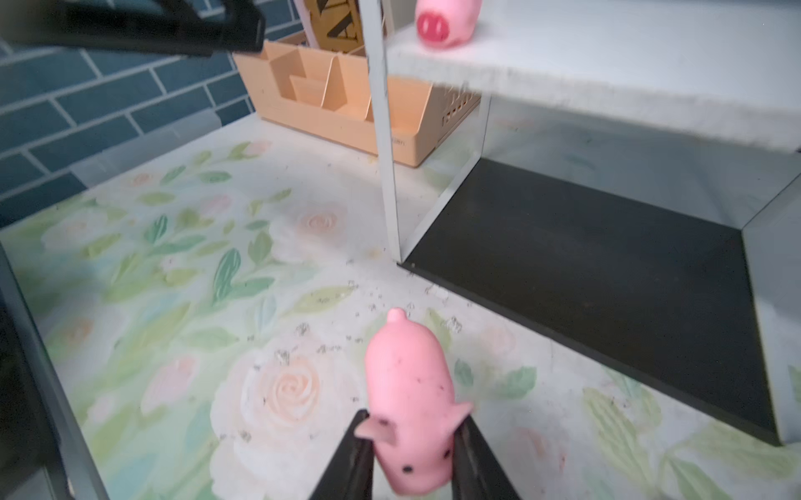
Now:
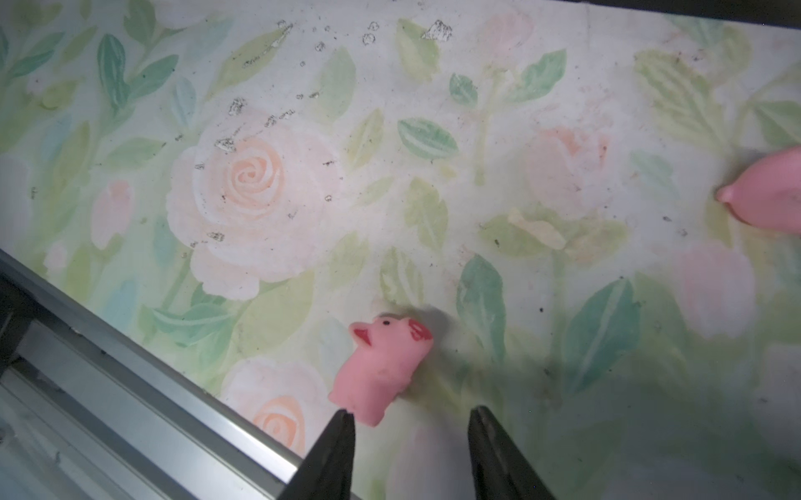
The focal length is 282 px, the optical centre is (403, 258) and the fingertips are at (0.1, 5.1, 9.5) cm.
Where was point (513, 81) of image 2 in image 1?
[499, 379]
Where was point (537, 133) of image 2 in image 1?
[513, 429]
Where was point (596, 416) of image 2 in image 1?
out of view
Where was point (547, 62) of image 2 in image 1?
[523, 373]
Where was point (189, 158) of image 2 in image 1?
[251, 358]
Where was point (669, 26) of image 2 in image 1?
[605, 374]
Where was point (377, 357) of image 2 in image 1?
out of view
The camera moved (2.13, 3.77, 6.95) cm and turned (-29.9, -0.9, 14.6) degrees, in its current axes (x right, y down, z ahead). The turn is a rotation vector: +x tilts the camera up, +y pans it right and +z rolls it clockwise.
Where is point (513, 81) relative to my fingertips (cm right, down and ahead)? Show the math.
Same point in image 1: (499, 379)
Lens distortion: small, but non-square pixels can throw off triangulation
Depth by eye ~ 15.1 cm
Right of the camera ~ 5.9 cm
Down from the camera ~ -8.9 cm
Offset = (right, down, depth) - fingertips = (5.9, -8.9, 15.1) - (0.1, 5.1, 9.5) = (5.8, -14.0, 5.6) cm
Between the fingers? no
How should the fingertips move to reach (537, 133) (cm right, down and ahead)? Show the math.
Same point in image 1: (513, 429)
Lens distortion: small, but non-square pixels can throw off triangulation
Depth by eye ~ 14.5 cm
Right of the camera ~ 6.9 cm
Down from the camera ~ -6.0 cm
Offset = (right, down, depth) - fingertips = (6.9, -6.0, 14.5) - (0.1, 5.1, 9.5) = (6.8, -11.1, 5.0) cm
Between the fingers? no
